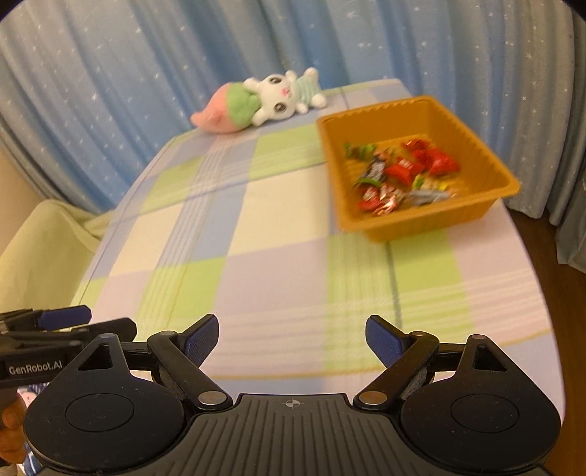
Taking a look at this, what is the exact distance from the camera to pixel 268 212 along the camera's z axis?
42.3cm

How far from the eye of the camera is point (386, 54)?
621 millimetres

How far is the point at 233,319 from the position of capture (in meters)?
0.320

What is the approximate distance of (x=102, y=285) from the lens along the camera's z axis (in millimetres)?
465

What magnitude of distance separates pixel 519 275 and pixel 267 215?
0.355 meters

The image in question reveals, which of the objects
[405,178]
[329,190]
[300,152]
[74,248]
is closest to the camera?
[405,178]

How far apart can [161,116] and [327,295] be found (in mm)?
955

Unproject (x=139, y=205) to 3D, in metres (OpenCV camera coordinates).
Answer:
(-0.383, -0.120, 0.613)

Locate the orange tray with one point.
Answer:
(432,220)

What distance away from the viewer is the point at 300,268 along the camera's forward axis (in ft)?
1.103

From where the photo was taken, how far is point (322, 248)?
344 mm

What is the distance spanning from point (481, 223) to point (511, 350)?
0.532 ft

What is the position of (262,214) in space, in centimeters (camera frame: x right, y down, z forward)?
(-4.5, -6.0, 42.4)

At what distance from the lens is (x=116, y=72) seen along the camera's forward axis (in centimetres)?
69.3

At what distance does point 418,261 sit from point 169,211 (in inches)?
19.06

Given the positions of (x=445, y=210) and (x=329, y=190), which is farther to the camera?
(x=329, y=190)

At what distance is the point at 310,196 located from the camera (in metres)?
0.415
